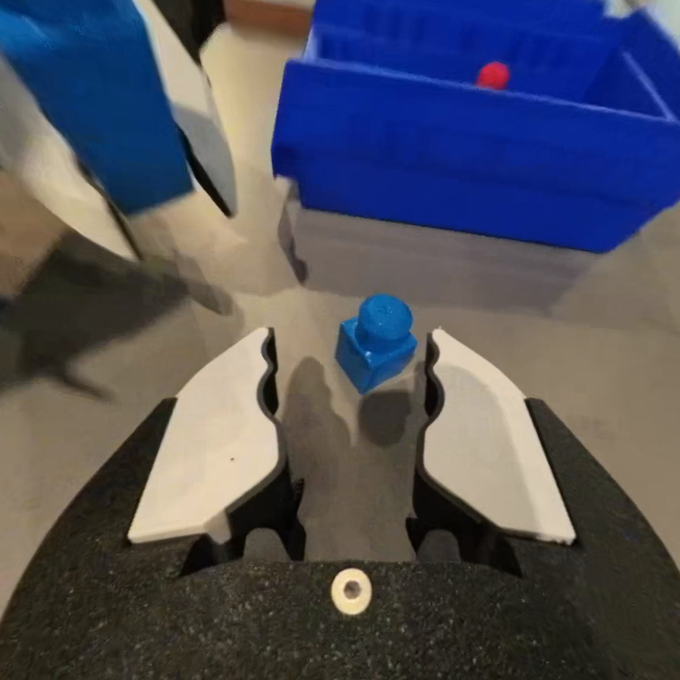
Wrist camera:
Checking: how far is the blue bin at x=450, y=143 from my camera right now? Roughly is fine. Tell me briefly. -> Looks like 217 mm.
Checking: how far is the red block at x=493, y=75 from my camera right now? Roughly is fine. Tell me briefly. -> Looks like 309 mm.
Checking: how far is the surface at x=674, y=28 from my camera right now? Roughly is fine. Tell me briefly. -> Looks like 528 mm.
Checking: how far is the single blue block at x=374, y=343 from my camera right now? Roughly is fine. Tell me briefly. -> Looks like 165 mm.
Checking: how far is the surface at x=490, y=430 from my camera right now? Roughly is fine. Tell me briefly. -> Looks like 77 mm.
